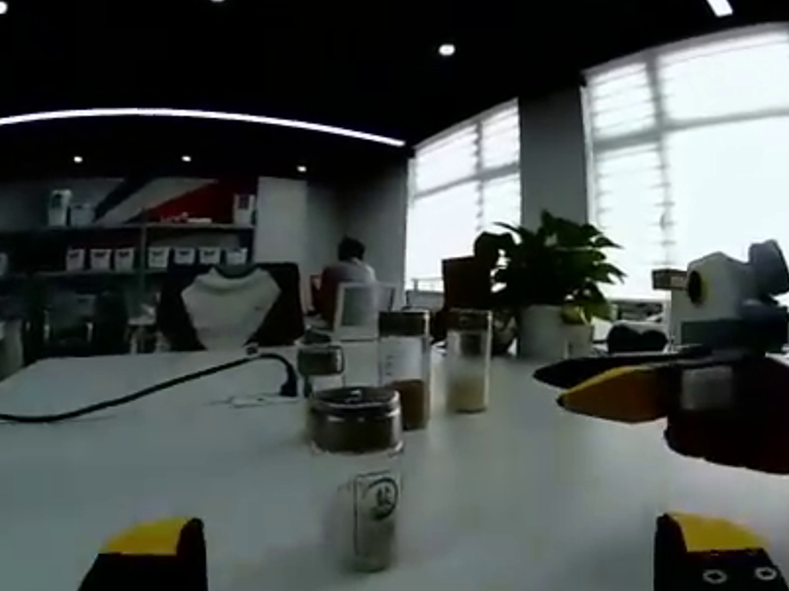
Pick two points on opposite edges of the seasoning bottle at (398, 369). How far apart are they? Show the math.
True size ≈ 5.2 cm
Edges: (379, 369), (430, 369)
Apparent size = 430 - 379 = 51 px
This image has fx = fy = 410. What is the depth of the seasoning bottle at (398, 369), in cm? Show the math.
Distance from the camera = focal length × true size / apparent size = 410 × 5.2 / 51 = 41.8 cm
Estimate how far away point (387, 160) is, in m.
4.68
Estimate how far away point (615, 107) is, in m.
2.32
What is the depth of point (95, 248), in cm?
347.9
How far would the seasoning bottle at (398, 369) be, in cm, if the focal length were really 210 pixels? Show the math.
Distance from the camera = focal length × true size / apparent size = 210 × 5.2 / 51 = 21.4 cm
